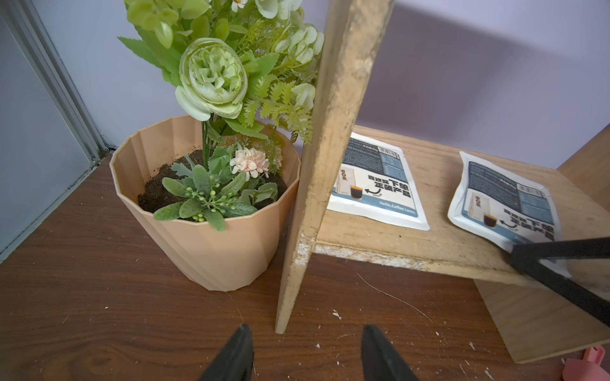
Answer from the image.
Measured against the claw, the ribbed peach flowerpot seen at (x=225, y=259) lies left.
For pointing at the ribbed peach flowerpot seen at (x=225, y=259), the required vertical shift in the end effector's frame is down.
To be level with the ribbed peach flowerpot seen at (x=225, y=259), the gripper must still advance 0.13 metres.
